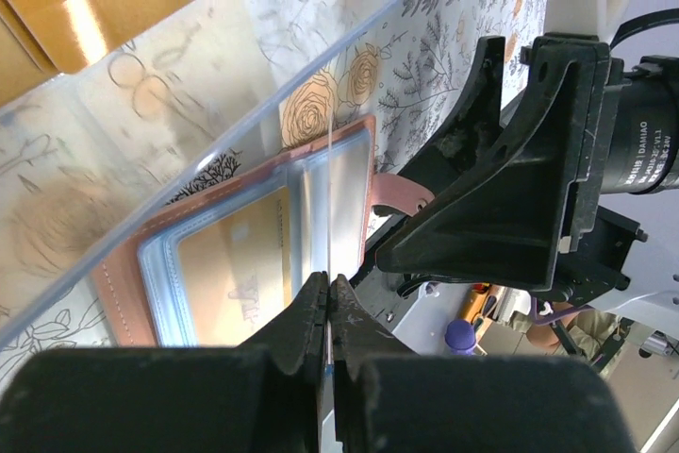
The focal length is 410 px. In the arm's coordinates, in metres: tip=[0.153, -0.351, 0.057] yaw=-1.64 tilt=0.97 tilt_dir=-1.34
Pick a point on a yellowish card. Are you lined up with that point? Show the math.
Yellowish card: pixel (232, 269)
Spot straight below the gripper: (244, 240)
Offset right in the image ≈ -0.008 m
Offset up in the image ≈ -0.010 m
Image right, in the arm's axes = (cos(yaw), sin(yaw)) = (cos(-1.64), sin(-1.64)) = (-0.069, -0.998)
Image up, in the arm's axes = (-sin(yaw), cos(yaw)) = (0.998, -0.069)
Move = offset right × image right + offset up × image up = -0.008 × (-0.069, -0.998) + (-0.010) × (0.998, -0.069) = (-0.009, 0.009) m
Goal = tip + move = (0.153, -0.351) + (-0.009, 0.009) = (0.144, -0.342) m
Distance to move = √((-0.009)² + 0.009²) = 0.013 m
Lined up (within 0.02 m)? 0.013 < 0.02, so yes
